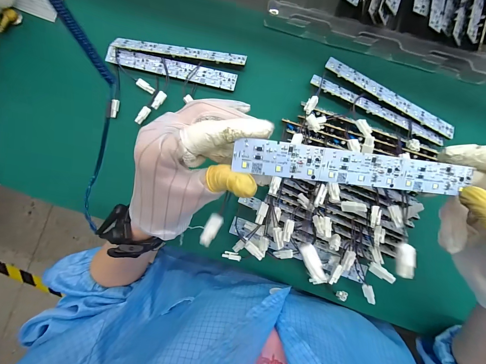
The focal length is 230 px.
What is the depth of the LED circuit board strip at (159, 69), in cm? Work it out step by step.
Edge pixels: (106, 53), (236, 83)
Actual size ~ 19.3 cm
Size in the image = sqrt((236 - 106)**2 + (83 - 53)**2) = 133 px
Depth = focal length * actual size / size in the image = 230 * 19.3 / 133 = 33.4 cm
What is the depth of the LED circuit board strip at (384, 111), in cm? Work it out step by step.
Edge pixels: (311, 78), (443, 143)
Actual size ~ 20.1 cm
Size in the image = sqrt((443 - 311)**2 + (143 - 78)**2) = 147 px
Depth = focal length * actual size / size in the image = 230 * 20.1 / 147 = 31.4 cm
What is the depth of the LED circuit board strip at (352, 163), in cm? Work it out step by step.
Edge pixels: (233, 154), (471, 181)
Actual size ~ 17.7 cm
Size in the image = sqrt((471 - 233)**2 + (181 - 154)**2) = 240 px
Depth = focal length * actual size / size in the image = 230 * 17.7 / 240 = 17.0 cm
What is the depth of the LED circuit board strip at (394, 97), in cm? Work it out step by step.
Edge pixels: (326, 61), (454, 135)
Actual size ~ 20.1 cm
Size in the image = sqrt((454 - 326)**2 + (135 - 61)**2) = 148 px
Depth = focal length * actual size / size in the image = 230 * 20.1 / 148 = 31.2 cm
